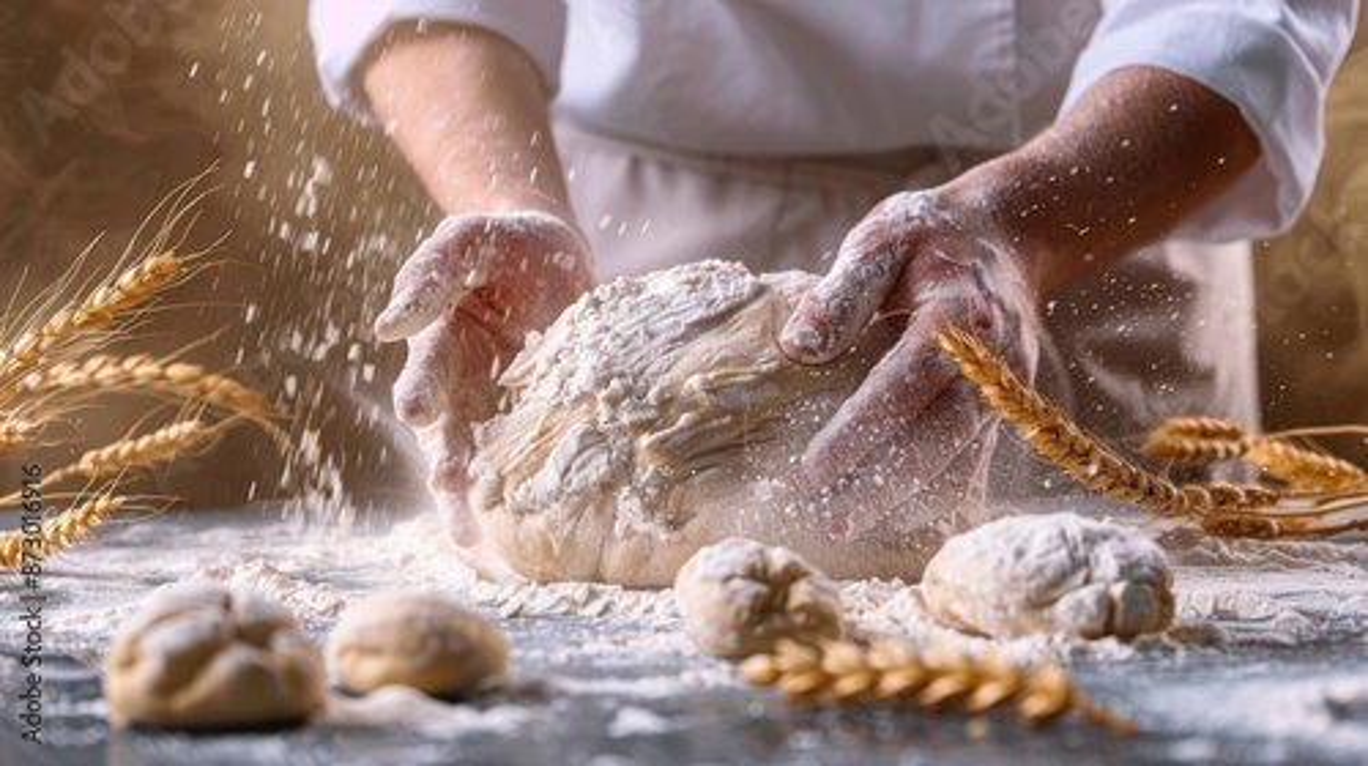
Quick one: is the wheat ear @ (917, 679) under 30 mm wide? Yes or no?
yes
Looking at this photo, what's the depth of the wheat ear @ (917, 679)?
937 mm
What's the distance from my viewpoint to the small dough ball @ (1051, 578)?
1089 mm
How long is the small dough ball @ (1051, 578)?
101 mm
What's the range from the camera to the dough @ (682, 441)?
1274 mm
